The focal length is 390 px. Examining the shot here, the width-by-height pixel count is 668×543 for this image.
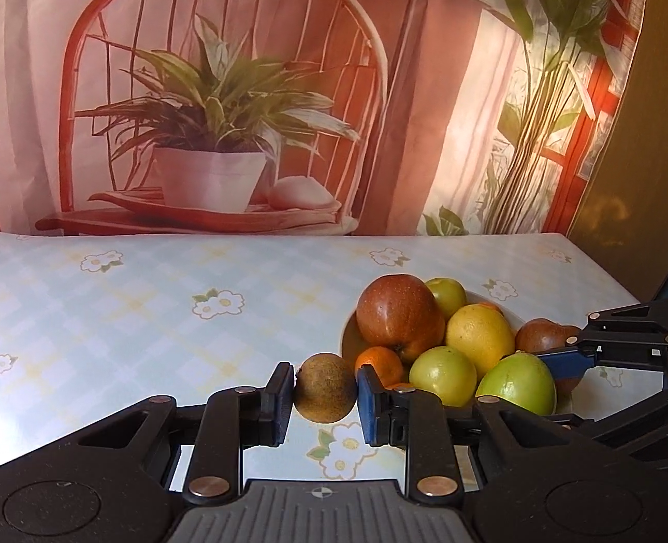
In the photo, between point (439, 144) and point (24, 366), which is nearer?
point (24, 366)

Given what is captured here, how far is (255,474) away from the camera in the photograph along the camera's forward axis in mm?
200

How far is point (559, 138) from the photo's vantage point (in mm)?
572

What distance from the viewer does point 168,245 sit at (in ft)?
1.242

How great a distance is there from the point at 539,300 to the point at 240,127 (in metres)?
0.411

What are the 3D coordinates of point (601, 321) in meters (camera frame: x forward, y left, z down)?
(0.191, -0.161, 0.029)

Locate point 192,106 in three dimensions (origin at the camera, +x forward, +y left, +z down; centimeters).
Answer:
(40.1, 16.4, -19.3)

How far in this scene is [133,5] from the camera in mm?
305

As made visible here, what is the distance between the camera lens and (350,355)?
0.259m

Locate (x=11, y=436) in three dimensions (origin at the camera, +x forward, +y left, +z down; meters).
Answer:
(0.167, 0.209, 0.106)

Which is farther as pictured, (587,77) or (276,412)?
(587,77)

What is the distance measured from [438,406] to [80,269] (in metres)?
0.353

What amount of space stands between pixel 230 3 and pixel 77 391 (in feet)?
1.318

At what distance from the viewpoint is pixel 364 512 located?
51 mm

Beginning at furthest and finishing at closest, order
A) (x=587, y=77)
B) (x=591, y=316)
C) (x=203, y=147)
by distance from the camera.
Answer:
(x=587, y=77), (x=203, y=147), (x=591, y=316)

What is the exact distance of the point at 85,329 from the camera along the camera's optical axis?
0.260 metres

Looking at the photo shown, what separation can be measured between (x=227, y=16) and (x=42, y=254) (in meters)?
0.326

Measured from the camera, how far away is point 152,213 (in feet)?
1.534

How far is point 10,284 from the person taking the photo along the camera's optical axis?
0.276 metres

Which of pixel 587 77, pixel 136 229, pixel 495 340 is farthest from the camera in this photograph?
pixel 587 77

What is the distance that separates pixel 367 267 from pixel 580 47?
538 millimetres

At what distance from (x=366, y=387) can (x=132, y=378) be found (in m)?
0.189

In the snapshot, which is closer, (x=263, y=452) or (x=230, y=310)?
(x=263, y=452)
